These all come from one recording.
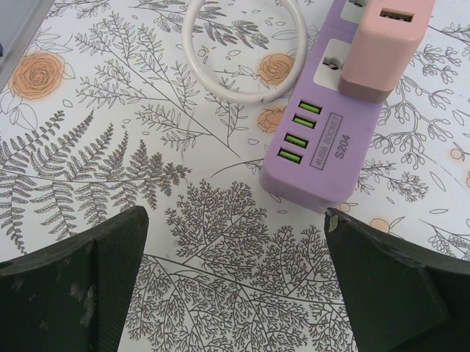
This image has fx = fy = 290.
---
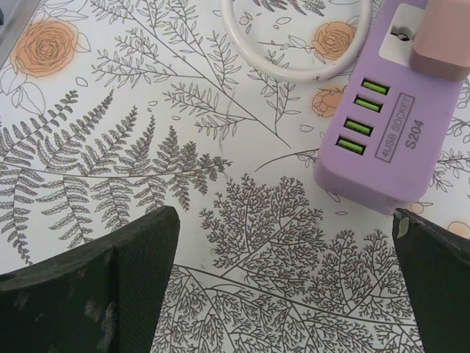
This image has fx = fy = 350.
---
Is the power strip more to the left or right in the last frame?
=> right
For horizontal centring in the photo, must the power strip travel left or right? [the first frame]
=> left
